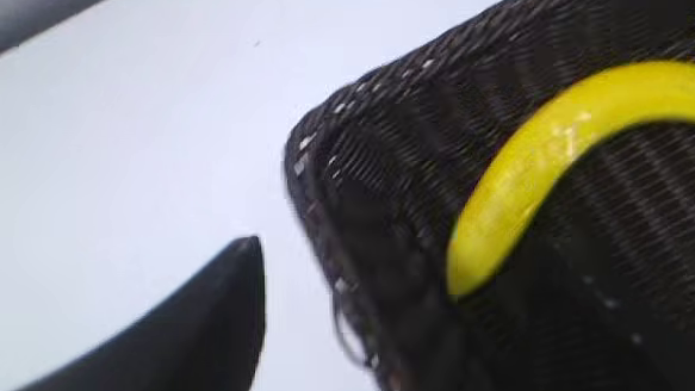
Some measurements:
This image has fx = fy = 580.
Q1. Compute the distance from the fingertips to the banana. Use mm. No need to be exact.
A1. Approximately 245 mm

